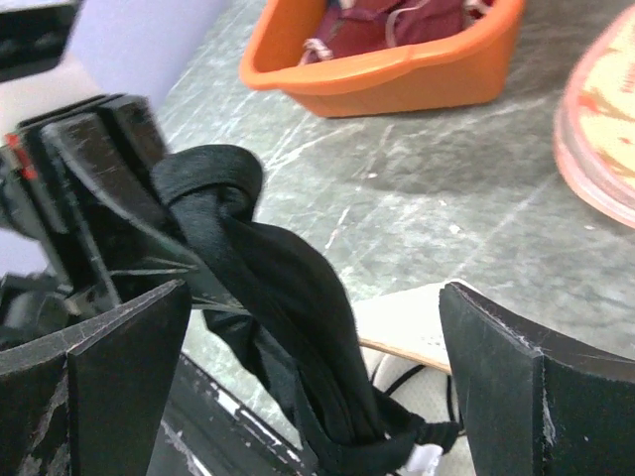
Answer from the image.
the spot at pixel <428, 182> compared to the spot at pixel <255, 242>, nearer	spot at pixel <255, 242>
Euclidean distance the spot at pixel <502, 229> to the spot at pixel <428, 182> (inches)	3.4
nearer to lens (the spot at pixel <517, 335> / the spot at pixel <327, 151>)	spot at pixel <517, 335>
